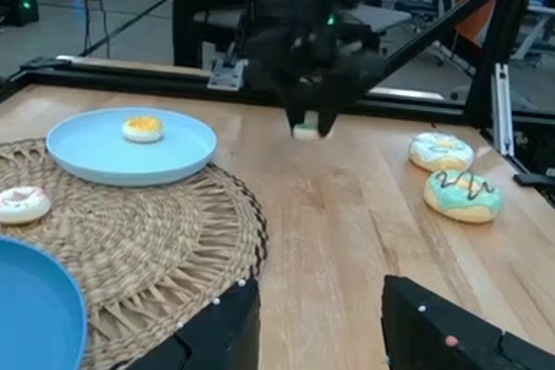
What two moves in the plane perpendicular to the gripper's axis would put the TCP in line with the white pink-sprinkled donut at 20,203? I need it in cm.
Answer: left by 22.8 centimetres, down by 7.7 centimetres
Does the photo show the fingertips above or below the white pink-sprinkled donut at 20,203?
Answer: below
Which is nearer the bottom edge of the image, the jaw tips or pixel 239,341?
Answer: pixel 239,341
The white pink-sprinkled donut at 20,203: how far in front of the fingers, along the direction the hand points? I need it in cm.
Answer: about 27.9 centimetres
